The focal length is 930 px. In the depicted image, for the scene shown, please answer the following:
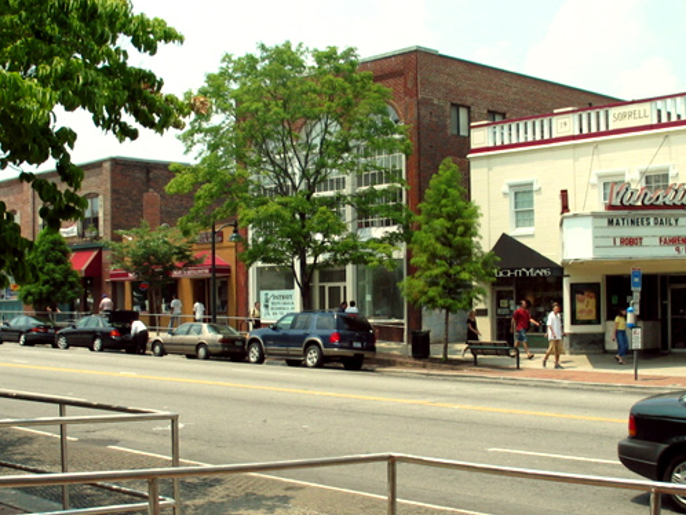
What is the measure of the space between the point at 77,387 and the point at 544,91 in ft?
102

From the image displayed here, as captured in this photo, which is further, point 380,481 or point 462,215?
point 462,215

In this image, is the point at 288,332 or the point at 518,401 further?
the point at 288,332

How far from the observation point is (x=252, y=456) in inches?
491

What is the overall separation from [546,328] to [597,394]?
36.2 ft

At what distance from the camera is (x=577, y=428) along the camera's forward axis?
48.0 ft

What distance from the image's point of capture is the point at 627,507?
5.08 metres

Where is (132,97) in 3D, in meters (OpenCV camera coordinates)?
(-2.30, -1.75, 10.27)

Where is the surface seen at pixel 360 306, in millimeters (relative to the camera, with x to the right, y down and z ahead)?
(743, 2109, 39845)

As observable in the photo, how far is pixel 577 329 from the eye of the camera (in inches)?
1214

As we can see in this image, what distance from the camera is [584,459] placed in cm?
1196

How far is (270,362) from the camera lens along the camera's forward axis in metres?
31.3

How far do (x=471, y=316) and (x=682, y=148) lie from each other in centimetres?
879

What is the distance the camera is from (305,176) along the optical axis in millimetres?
32171

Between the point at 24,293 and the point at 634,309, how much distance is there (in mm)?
30647

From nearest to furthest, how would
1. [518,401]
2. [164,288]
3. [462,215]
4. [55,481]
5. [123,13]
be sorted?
[55,481], [123,13], [518,401], [462,215], [164,288]

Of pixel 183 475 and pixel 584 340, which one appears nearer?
pixel 183 475

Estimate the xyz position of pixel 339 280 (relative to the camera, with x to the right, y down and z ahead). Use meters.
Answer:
(-0.15, 1.01, 40.82)

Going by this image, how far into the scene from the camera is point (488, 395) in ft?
65.7

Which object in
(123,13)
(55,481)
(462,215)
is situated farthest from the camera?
(462,215)

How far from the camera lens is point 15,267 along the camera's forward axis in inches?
398

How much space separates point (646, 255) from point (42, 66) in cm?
2195

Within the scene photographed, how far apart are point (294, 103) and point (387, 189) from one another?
434cm
